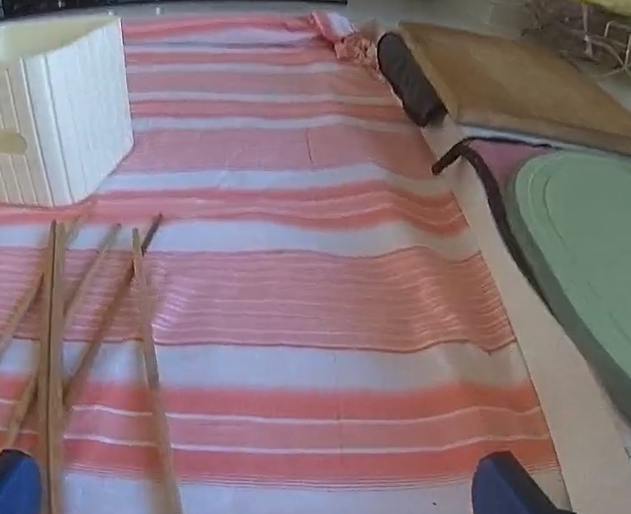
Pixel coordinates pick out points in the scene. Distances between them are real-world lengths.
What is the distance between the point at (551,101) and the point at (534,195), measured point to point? Around 19.9 cm.
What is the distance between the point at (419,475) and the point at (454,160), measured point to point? Around 23.5 cm.
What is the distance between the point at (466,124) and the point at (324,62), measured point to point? Around 33.3 cm.
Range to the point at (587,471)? Around 19.1 cm.
